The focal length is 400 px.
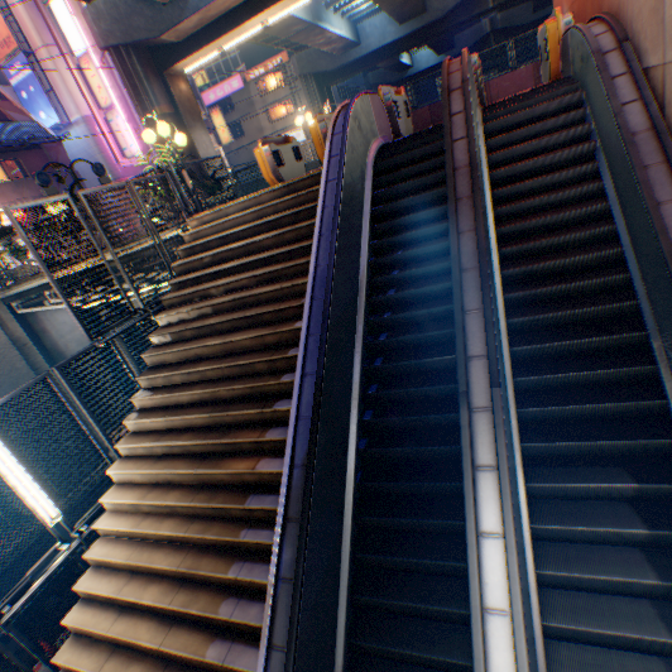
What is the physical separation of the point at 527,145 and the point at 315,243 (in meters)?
3.64

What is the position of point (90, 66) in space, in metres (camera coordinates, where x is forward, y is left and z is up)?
(30.21, 17.80, 19.45)

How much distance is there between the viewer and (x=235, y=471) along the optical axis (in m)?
5.56

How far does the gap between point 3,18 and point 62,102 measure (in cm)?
521

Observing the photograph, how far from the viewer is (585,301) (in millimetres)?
5071

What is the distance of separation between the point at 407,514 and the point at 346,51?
39353mm

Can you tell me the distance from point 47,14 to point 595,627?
4170 centimetres

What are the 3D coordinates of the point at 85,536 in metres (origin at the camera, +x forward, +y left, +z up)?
(6.26, 3.97, -3.18)

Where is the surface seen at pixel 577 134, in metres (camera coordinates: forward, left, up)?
(6.11, -3.57, 2.96)

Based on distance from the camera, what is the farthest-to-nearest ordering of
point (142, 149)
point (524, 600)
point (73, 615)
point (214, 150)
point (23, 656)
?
point (142, 149) > point (214, 150) > point (23, 656) > point (73, 615) > point (524, 600)

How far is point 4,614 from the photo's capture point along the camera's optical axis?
208 inches

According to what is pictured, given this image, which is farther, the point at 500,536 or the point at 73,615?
the point at 73,615

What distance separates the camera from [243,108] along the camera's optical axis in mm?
51440

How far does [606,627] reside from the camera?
350cm

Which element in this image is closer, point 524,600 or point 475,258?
point 524,600

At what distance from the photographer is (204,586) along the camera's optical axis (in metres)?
5.18

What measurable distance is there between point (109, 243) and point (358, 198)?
4.79m

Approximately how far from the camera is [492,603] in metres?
3.15

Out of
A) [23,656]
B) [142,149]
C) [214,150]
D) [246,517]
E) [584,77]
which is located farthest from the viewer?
[142,149]

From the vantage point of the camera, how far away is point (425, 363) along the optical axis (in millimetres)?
5570

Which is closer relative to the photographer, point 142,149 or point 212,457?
point 212,457

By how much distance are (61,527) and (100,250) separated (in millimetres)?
9600

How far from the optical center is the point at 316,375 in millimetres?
4842
